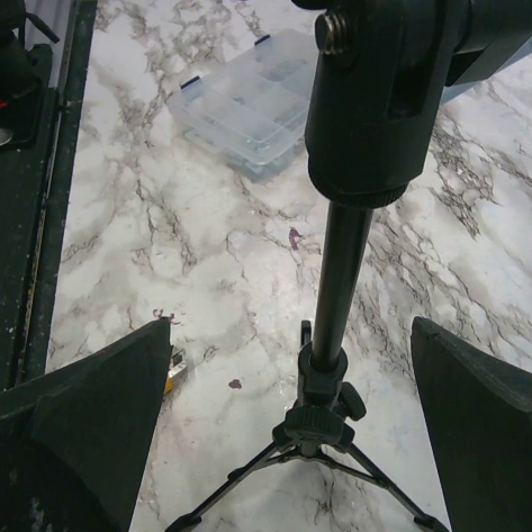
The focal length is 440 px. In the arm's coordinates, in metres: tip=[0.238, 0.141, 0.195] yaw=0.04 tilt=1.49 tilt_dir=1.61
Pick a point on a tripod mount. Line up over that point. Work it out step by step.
Tripod mount: pixel (390, 53)
Where the gripper would land: (282, 453)
Gap right in the picture ≈ 0.016 m
Gap up in the picture ≈ 0.010 m
Picture right, in the arm's axes = (cos(yaw), sin(yaw)) = (cos(0.04), sin(0.04)) = (0.999, 0.040)
Picture up, in the arm's axes = (-sin(yaw), cos(yaw)) = (-0.040, 0.999)
Move = gap right * picture right + gap up * picture up = 0.016 * (0.999, 0.040) + 0.010 * (-0.040, 0.999) = (0.016, 0.011) m
New position = tip + move = (0.238, 0.141) + (0.016, 0.011) = (0.254, 0.152) m
Length of the move = sqrt(0.016^2 + 0.011^2) = 0.019 m
Lined up before moving (within 0.02 m)? 0.019 < 0.02, so yes
